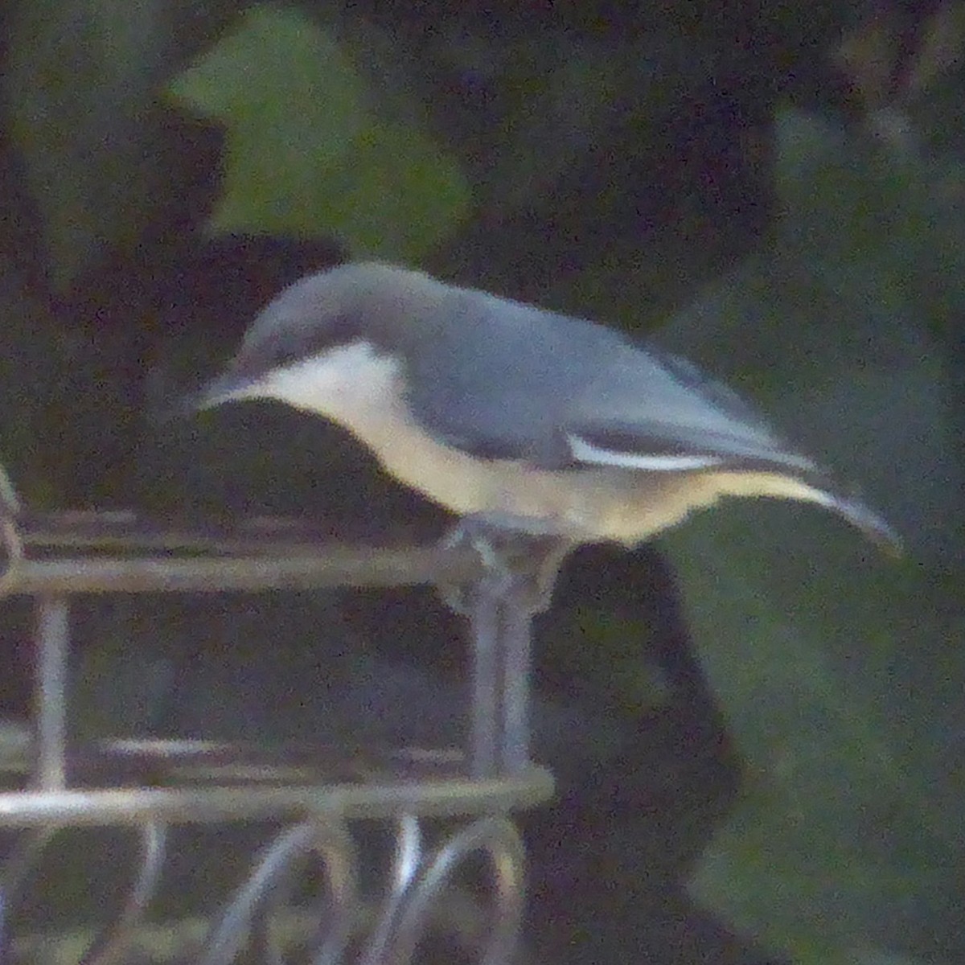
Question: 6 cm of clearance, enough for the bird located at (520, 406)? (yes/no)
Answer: Yes

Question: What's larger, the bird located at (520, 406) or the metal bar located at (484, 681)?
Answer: The bird

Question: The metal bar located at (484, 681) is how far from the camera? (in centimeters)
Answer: 27.9 cm

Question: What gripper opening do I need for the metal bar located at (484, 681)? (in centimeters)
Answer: 0.3 cm

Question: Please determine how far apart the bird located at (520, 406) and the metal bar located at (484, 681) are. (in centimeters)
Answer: 6.7 cm

